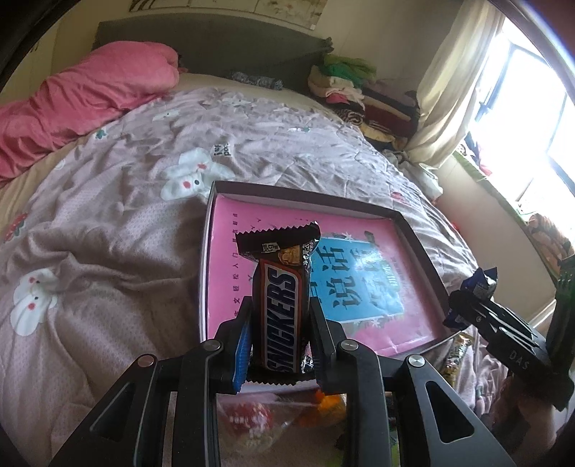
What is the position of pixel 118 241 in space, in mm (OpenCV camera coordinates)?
(-146, -4, 159)

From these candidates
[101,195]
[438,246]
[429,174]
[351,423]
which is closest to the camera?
[351,423]

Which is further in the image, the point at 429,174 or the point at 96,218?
the point at 429,174

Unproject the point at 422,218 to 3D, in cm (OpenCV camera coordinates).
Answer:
(32.5, -6.3, 44.0)

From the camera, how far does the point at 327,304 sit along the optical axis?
0.217 m

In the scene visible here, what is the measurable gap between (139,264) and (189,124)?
15.23 inches

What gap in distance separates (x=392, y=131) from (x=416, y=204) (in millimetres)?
1428

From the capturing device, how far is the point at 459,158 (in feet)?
4.227

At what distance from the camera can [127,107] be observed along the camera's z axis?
1.406 ft

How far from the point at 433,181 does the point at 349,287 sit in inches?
56.65

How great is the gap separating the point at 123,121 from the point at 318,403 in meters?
0.639

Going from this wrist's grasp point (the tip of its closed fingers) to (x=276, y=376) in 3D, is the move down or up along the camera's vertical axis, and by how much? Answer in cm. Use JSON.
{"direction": "down", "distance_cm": 2.7}

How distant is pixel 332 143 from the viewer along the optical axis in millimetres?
642

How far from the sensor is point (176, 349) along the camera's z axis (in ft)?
0.480

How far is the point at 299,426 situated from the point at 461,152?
83.66 inches

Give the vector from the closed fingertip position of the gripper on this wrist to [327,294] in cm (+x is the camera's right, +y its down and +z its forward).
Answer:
(4.7, 1.6, 9.4)

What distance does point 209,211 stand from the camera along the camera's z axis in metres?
0.222

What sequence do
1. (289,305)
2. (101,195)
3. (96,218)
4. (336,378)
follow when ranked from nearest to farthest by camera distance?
(336,378) → (289,305) → (96,218) → (101,195)

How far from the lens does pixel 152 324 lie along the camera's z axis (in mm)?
154

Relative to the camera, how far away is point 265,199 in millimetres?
283

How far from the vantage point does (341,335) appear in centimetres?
8.5

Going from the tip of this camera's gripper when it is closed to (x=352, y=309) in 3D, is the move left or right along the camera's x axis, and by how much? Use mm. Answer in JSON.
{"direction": "right", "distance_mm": 73}

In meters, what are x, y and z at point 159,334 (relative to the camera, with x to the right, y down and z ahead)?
(-0.101, 0.072, 0.151)

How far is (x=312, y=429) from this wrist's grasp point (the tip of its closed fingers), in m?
0.114

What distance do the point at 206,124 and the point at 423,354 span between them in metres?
0.579

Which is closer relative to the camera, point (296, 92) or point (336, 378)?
point (336, 378)
